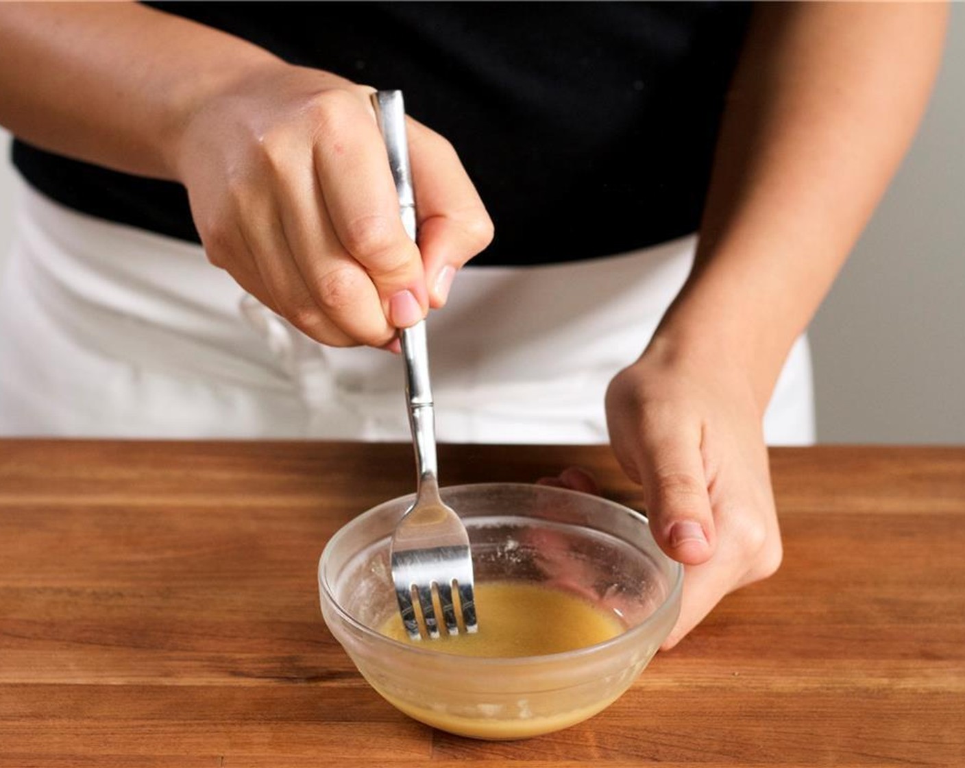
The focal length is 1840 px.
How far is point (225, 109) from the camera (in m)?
0.634
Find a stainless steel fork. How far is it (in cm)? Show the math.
Position in the image: (425, 520)
Endpoints: (391, 91), (437, 636)
Size in pixels = √((437 − 391)² + (636 − 91)²) = 547 px
Real size ≈ 18.3 cm
Distance = focal length × real size ÷ size in pixels = 1840 × 18.3 ÷ 547 = 61.6 cm
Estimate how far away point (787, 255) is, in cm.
75.1
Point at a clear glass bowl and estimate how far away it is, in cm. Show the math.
Position in the image: (506, 553)
Endpoints: (330, 625), (680, 590)
Size in pixels = √((680 − 330)² + (625 − 590)²) = 352 px
Real size ≈ 12.0 cm
Distance = focal length × real size ÷ size in pixels = 1840 × 12.0 ÷ 352 = 62.7 cm
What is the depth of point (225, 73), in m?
0.659
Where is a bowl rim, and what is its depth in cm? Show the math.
Position in the image: (503, 659)
Endpoints: (321, 586), (679, 592)
Size in pixels = √((679 − 321)² + (592 − 586)²) = 358 px
Real size ≈ 10.9 cm
Distance = focal length × real size ÷ size in pixels = 1840 × 10.9 ÷ 358 = 56.0 cm
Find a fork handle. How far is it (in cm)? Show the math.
Position in the image: (418, 331)
Endpoints: (392, 91), (427, 488)
Size in pixels = √((427 − 392)² + (488 − 91)²) = 399 px
Real size ≈ 13.5 cm
Distance = focal length × real size ÷ size in pixels = 1840 × 13.5 ÷ 399 = 62.3 cm
